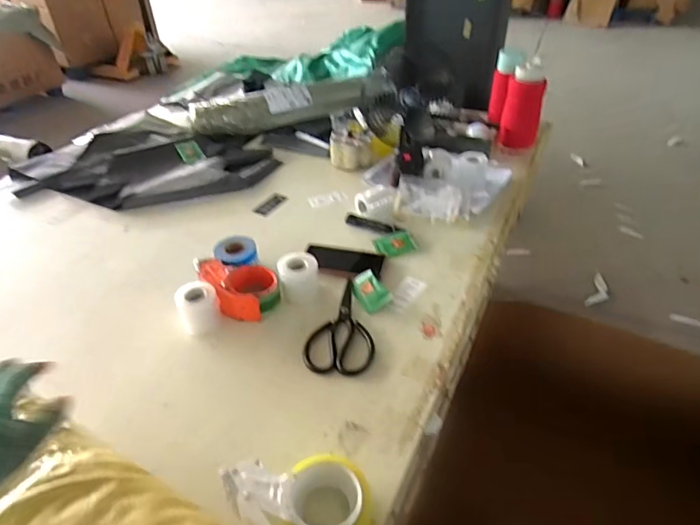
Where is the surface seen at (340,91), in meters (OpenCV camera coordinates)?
(-0.030, -0.528, 1.451)

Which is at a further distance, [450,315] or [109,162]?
[109,162]

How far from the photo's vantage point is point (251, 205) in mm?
1105

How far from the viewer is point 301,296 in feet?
2.69

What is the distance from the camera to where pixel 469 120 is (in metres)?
1.39

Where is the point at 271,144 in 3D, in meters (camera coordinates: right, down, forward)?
(-0.226, -0.337, 1.350)

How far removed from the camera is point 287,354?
75.6 cm

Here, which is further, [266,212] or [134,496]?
[266,212]

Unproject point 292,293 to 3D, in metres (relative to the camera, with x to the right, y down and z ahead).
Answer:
(-0.100, 0.055, 0.820)

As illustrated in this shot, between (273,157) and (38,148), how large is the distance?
2.370 feet

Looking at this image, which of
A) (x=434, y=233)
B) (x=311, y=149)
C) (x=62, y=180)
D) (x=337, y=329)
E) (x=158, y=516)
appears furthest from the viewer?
(x=311, y=149)

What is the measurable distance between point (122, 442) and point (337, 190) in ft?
2.37

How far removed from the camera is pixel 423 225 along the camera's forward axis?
1.03 metres

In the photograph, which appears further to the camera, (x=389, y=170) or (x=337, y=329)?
(x=389, y=170)

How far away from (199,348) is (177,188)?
0.51 meters

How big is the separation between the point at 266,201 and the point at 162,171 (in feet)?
0.96

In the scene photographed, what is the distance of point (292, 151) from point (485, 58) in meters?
0.76

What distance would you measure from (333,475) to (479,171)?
80.9cm

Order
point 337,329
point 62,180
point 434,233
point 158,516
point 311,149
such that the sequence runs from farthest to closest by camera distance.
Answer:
point 311,149
point 62,180
point 434,233
point 337,329
point 158,516

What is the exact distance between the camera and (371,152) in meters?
1.22

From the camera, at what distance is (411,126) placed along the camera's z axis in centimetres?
108.0

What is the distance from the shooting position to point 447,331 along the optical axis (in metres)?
0.78

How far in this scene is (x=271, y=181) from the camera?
3.899 ft
